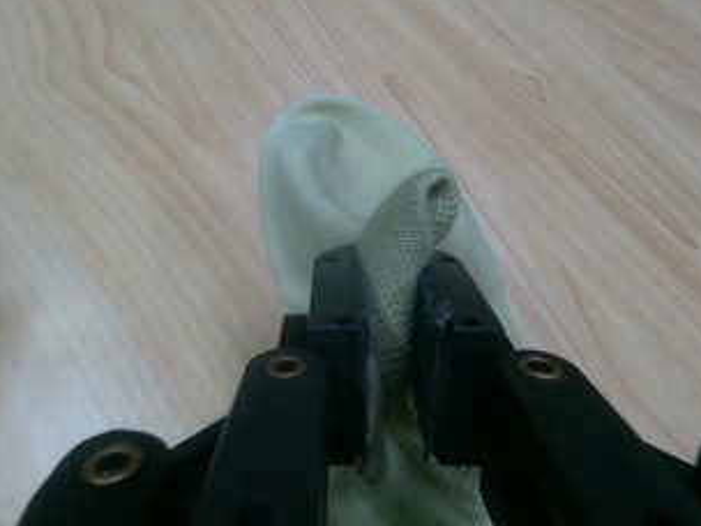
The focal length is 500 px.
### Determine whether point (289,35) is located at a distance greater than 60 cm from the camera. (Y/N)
N

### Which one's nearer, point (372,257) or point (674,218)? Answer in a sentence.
Point (372,257) sits closer.

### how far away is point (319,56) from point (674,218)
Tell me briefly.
~17.5 cm

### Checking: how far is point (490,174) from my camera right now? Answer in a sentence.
The depth is 22.1 cm.

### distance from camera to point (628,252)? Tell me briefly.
Depth: 21.3 cm.

